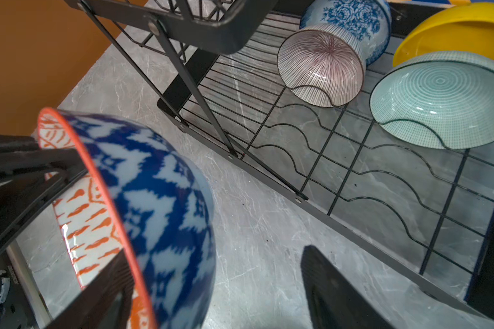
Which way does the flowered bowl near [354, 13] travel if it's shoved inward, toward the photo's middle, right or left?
left

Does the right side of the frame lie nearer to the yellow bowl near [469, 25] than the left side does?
yes

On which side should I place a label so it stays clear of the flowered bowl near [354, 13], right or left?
left

